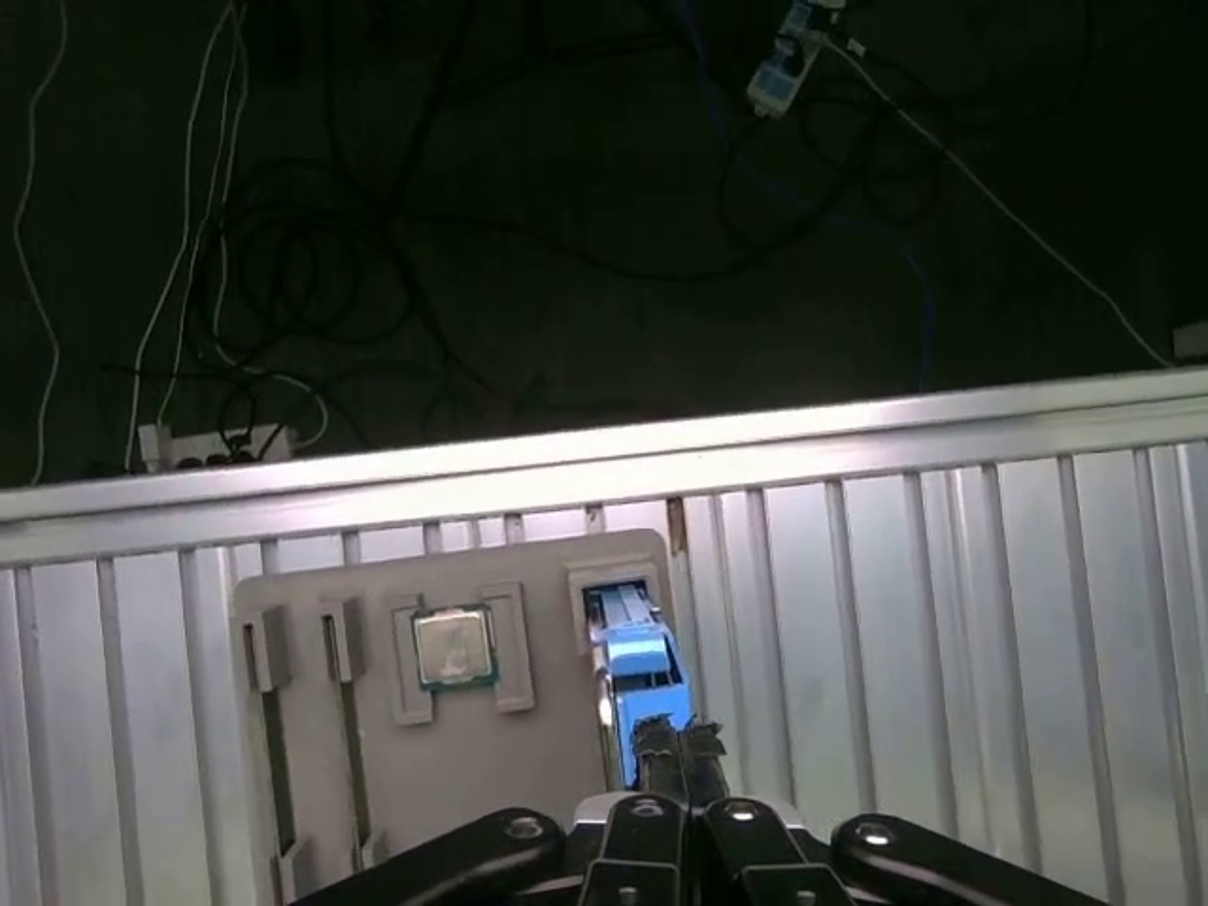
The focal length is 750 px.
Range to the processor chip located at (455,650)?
About 13.5 inches

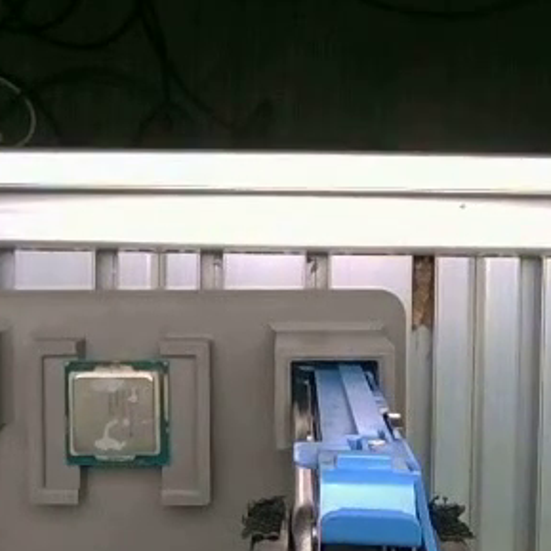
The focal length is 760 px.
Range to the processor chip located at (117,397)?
About 10.5 inches

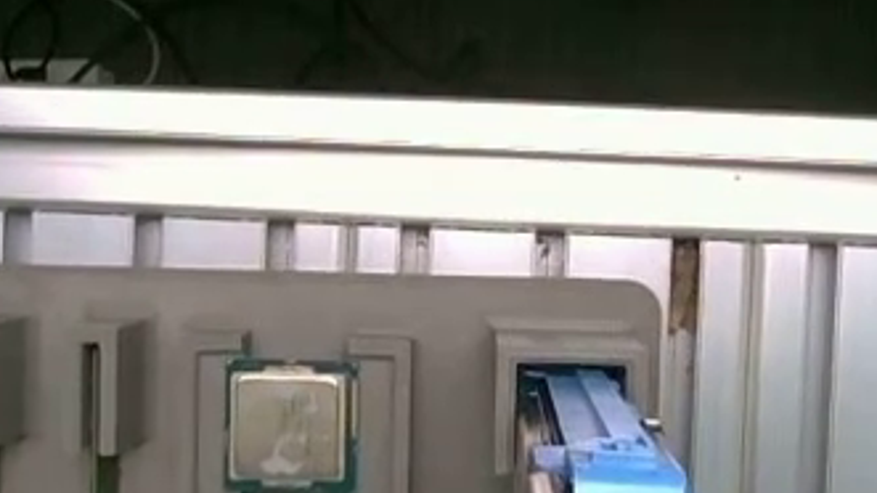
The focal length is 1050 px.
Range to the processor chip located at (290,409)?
About 11.5 inches

